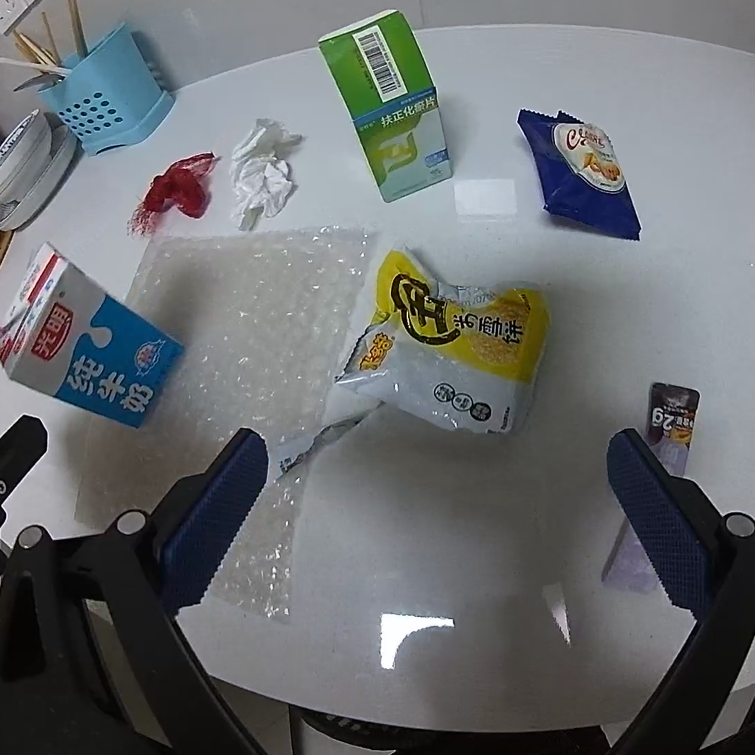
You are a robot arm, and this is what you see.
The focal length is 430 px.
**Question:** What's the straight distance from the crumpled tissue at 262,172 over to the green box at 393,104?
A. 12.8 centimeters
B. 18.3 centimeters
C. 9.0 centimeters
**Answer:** A. 12.8 centimeters

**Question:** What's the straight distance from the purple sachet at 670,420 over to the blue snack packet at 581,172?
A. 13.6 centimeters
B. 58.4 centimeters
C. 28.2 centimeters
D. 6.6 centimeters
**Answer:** A. 13.6 centimeters

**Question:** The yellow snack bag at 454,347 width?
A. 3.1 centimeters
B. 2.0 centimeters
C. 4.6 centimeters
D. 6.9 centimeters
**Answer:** D. 6.9 centimeters

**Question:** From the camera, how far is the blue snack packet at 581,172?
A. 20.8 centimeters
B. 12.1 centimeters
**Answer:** A. 20.8 centimeters

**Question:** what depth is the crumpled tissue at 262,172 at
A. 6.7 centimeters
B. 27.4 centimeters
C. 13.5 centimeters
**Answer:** B. 27.4 centimeters

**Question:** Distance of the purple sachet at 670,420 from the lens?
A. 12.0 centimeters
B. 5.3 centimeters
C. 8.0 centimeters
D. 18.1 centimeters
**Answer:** D. 18.1 centimeters

